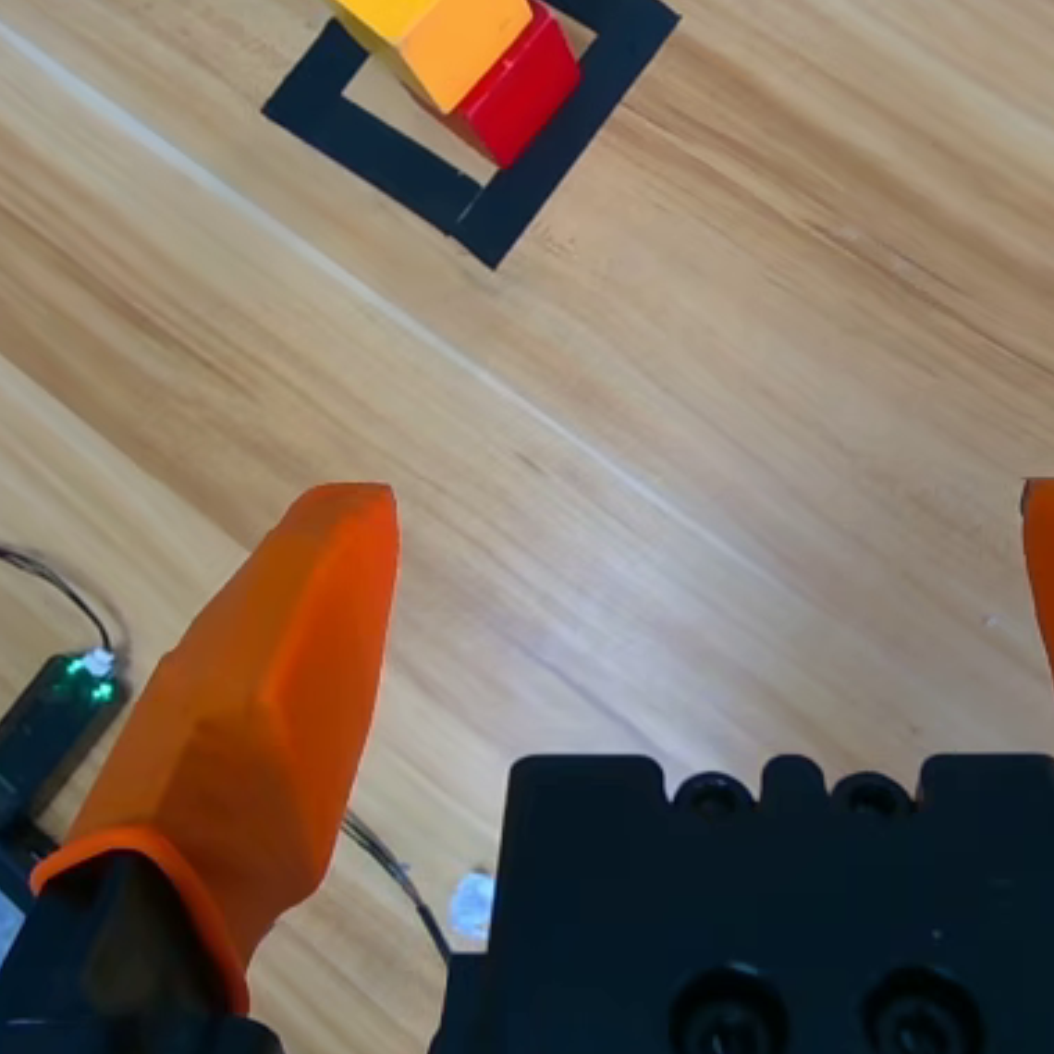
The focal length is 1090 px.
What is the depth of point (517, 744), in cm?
33.0
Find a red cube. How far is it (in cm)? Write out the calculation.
Position in the image: (531, 81)
Endpoints: (480, 150), (562, 27)
Size in the image = sqrt((562 - 480)^2 + (150 - 27)^2) = 148 px
Actual size ≈ 4.3 cm
Distance from the camera = focal length * actual size / size in the image = 1090 * 4.3 / 148 = 31.7 cm
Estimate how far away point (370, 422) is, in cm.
34.8
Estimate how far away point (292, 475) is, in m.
0.349
